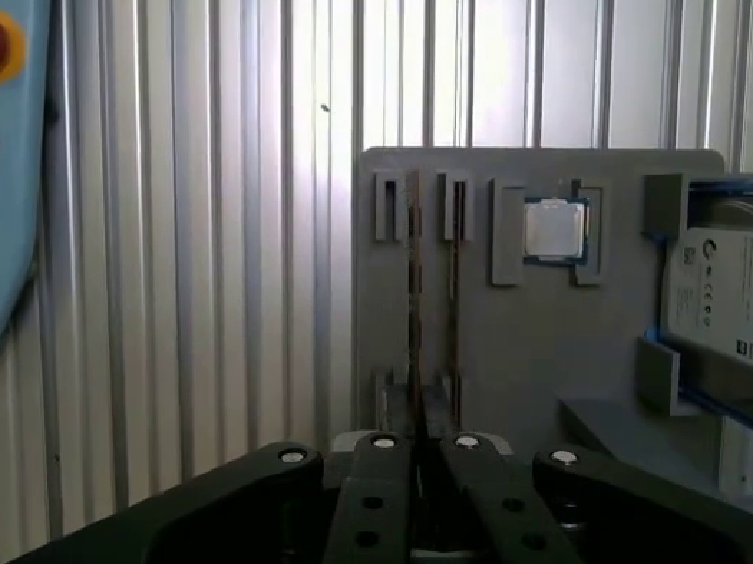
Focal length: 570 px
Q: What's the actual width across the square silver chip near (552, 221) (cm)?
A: 3.3 centimeters.
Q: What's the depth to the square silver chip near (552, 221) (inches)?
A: 12.1 inches.
